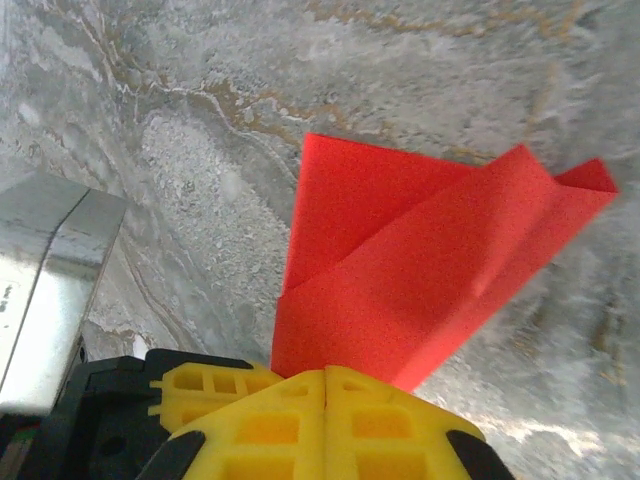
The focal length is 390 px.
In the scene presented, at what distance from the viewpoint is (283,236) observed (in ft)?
0.477

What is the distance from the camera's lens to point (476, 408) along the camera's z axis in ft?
0.370

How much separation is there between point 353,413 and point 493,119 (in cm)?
7.7

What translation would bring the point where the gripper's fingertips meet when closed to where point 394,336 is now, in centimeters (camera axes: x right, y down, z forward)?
(2.1, -0.7, 2.4)

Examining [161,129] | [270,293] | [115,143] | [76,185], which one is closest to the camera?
[76,185]

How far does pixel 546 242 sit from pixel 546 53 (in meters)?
0.044

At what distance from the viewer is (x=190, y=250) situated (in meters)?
0.181

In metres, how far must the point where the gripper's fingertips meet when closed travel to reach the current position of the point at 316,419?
0.027

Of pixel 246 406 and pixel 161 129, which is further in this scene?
pixel 161 129

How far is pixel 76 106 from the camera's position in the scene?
221mm

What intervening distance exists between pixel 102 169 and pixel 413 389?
0.648 feet

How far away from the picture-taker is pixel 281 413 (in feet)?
0.232

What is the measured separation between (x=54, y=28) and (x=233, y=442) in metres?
0.261

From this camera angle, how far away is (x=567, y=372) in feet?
0.319

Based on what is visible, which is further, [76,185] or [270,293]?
[270,293]

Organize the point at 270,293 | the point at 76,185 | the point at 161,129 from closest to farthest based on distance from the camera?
the point at 76,185 < the point at 270,293 < the point at 161,129

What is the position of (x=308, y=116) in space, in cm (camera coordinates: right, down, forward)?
(-0.4, -4.1, 13.0)

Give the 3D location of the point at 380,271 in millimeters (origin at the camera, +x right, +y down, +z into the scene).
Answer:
(18, 9, 117)

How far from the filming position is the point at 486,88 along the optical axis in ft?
0.320

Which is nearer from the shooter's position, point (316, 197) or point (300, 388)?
point (300, 388)

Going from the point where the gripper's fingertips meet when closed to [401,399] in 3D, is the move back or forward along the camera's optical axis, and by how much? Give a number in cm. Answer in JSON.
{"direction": "back", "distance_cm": 1.9}

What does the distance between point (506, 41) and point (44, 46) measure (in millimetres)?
261

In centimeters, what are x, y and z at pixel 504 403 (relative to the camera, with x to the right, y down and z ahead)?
(5.1, 4.5, 10.8)

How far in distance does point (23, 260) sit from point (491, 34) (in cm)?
11.3

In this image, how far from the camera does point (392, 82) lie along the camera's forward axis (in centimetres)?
11.1

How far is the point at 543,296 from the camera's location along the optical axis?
9.8 centimetres

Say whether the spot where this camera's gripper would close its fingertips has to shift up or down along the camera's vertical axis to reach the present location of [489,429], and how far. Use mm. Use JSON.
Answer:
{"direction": "down", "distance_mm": 19}
